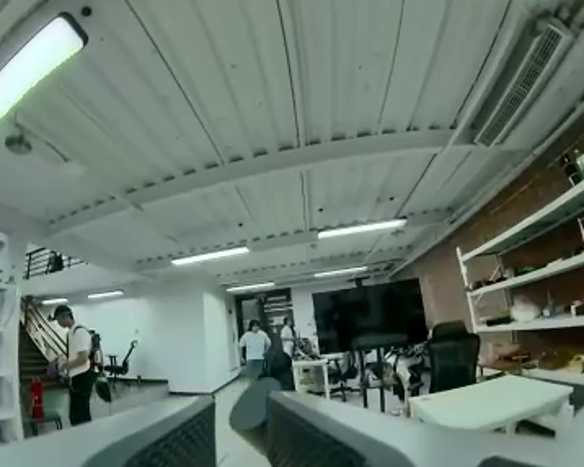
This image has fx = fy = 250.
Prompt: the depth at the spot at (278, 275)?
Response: 198.4 inches.

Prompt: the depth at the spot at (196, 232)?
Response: 146.1 inches.

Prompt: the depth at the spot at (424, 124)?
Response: 90.0 inches.

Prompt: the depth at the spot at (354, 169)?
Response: 113.5 inches.

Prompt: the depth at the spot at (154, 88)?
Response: 58.3 inches.

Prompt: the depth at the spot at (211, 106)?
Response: 69.6 inches.

